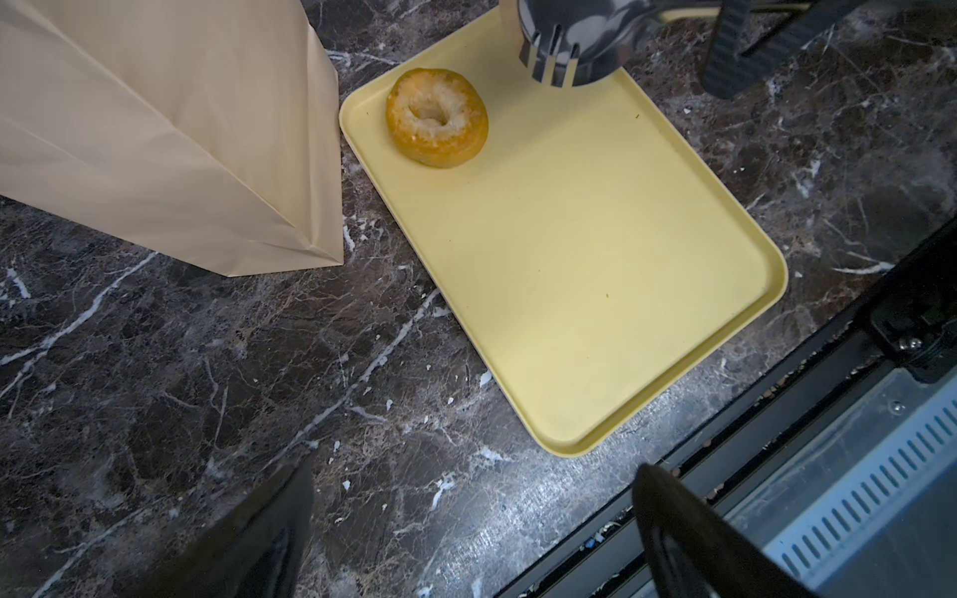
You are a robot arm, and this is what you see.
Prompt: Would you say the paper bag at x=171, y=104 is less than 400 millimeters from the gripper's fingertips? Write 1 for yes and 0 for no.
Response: 1

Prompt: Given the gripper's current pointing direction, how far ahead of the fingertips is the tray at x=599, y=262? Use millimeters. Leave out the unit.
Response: 230

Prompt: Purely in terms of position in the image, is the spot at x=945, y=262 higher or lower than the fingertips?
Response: higher

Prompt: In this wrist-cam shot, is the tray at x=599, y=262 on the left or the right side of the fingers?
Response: right

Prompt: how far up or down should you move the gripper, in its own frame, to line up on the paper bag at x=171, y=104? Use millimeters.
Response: up by 90

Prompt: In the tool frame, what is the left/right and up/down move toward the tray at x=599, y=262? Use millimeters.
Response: right by 120, down by 31

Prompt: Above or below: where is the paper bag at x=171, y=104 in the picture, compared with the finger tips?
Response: above

